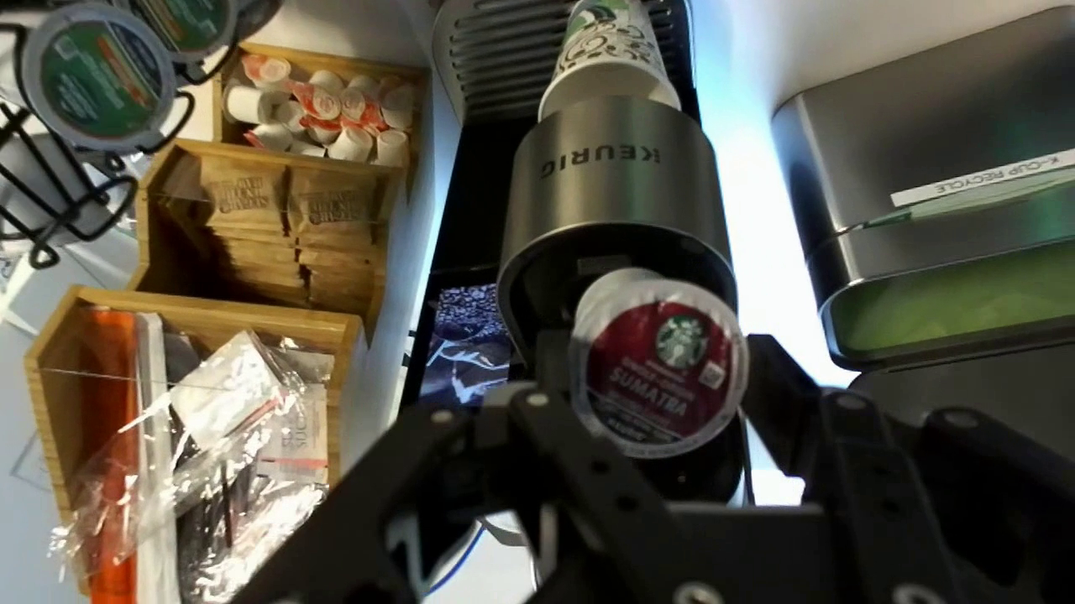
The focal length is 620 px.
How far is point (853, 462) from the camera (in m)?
0.098
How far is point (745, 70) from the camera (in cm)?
50.8
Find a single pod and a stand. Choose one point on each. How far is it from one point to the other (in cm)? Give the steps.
Single pod: pixel (659, 389), depth ≈ 15.4 cm
Stand: pixel (74, 210), depth ≈ 25.2 cm
Difference across the image ≈ 22.8 cm
Depth difference = 25.2 - 15.4 = 9.8 cm
Distance = √(difference across the image² + depth difference²) = √(22.8² + 9.8²) = 24.8 cm
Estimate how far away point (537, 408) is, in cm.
12.2
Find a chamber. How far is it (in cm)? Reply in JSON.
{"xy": [545, 293], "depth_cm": 30.7}
